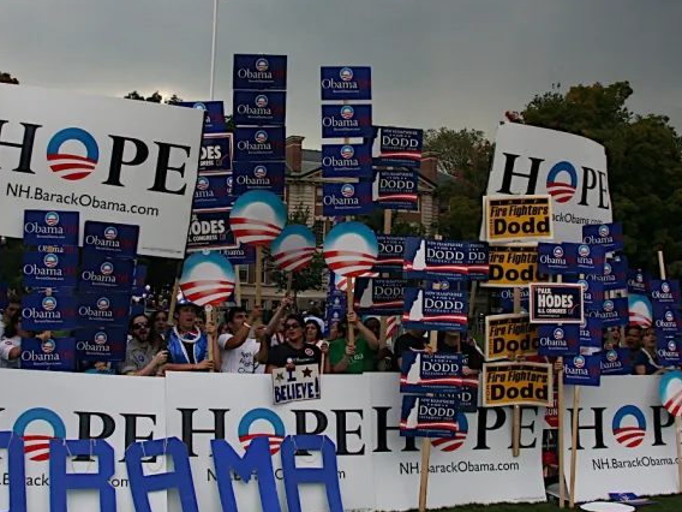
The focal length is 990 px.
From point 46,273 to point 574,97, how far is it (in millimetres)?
39652

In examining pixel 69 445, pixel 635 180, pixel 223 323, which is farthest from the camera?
pixel 635 180

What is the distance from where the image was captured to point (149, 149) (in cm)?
1117

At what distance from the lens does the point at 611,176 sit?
43.5 meters

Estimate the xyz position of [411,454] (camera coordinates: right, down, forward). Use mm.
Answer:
(745, 2108, 10536)

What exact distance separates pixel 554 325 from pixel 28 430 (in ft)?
18.0

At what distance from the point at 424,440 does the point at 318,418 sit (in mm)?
1122

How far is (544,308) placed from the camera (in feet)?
35.0

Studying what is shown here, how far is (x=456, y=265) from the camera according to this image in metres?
10.4

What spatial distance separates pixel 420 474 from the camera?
10417 millimetres

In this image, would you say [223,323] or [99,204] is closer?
[99,204]

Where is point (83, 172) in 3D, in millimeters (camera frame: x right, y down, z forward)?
(-2886, -936, 10982)

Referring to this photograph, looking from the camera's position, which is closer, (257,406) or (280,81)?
(257,406)

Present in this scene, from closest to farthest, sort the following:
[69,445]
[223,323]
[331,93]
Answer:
1. [69,445]
2. [331,93]
3. [223,323]

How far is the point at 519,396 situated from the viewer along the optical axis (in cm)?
1096

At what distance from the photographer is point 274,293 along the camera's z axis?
74619 mm

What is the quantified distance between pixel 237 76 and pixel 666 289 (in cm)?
600

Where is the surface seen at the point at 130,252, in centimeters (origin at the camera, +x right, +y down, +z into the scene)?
(-222, -3, 1034)

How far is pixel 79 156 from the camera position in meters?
11.0

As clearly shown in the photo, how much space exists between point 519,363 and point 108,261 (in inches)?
180

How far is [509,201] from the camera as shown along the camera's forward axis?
1074 centimetres

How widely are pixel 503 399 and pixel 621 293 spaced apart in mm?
2478

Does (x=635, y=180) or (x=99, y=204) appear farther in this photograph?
(x=635, y=180)
